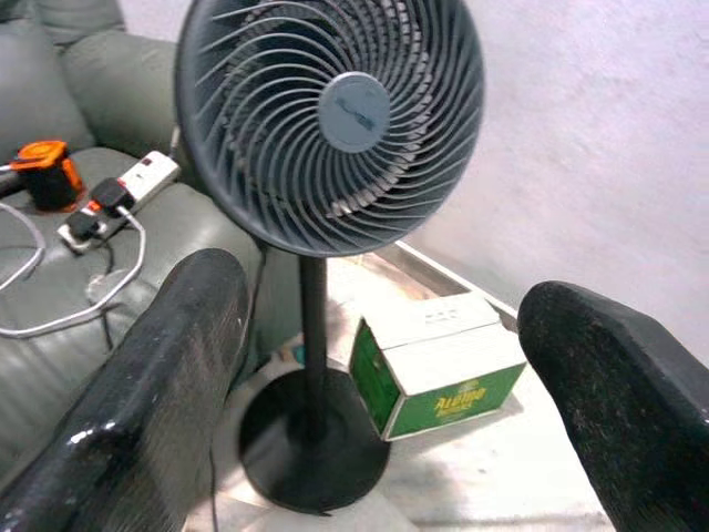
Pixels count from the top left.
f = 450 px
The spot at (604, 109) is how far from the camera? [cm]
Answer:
Estimated at 76.7cm.
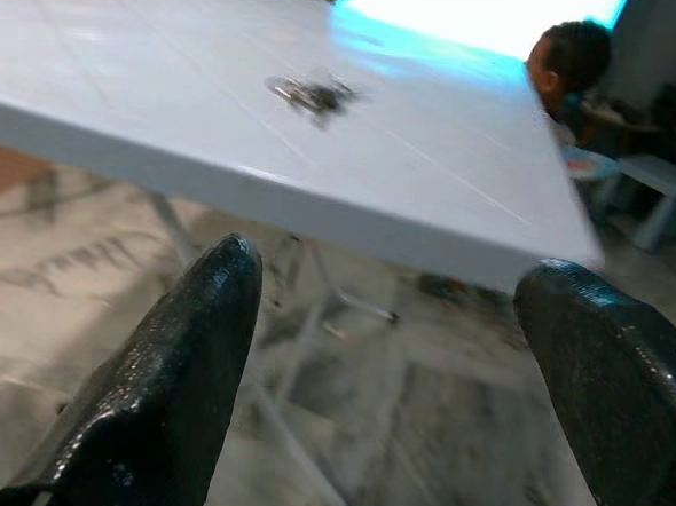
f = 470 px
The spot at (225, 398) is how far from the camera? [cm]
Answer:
Estimated at 7.8cm.
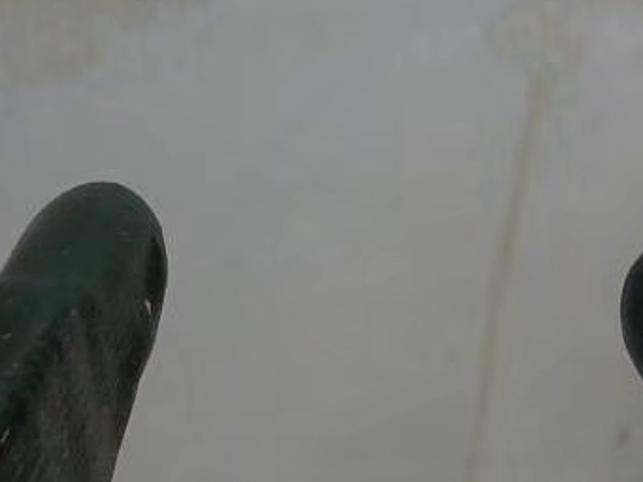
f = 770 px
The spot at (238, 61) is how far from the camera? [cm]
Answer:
Estimated at 33.4cm.
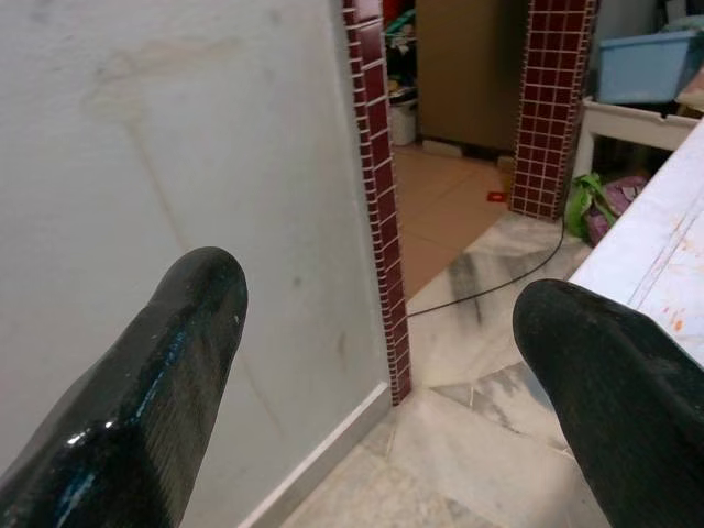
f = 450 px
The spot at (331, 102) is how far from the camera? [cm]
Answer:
Estimated at 63.8cm.
